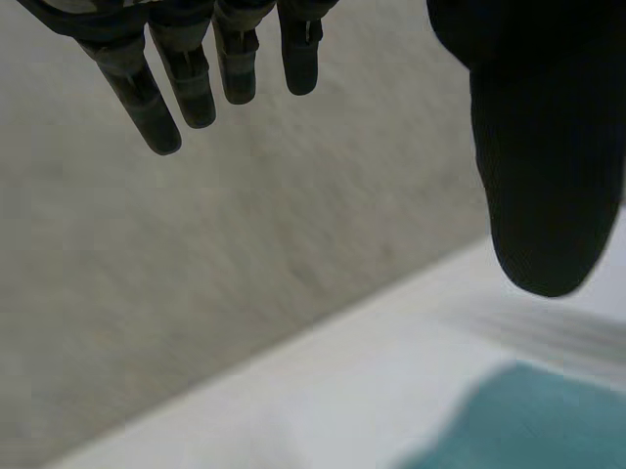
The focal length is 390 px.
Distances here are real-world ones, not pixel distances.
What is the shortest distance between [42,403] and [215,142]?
46.5cm

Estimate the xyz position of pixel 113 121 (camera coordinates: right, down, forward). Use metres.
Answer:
(-0.296, -0.172, 0.564)

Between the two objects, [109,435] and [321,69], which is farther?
[321,69]

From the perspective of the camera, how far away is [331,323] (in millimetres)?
696

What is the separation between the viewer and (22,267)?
53.2 centimetres

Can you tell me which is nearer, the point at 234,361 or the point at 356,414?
the point at 356,414

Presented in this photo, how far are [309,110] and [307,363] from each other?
431 millimetres

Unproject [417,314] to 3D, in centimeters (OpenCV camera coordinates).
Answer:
(16.9, 12.6, 63.0)

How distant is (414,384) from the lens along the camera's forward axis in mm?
468

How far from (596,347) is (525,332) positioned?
0.08 metres

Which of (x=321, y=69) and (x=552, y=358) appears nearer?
(x=552, y=358)

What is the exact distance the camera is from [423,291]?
706 millimetres

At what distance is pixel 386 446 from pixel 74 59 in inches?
25.33

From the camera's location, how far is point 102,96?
556 millimetres

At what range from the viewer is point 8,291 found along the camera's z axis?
528mm

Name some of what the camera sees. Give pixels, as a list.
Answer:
- towel (532,424)

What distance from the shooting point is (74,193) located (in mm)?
551

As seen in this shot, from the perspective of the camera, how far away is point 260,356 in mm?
665
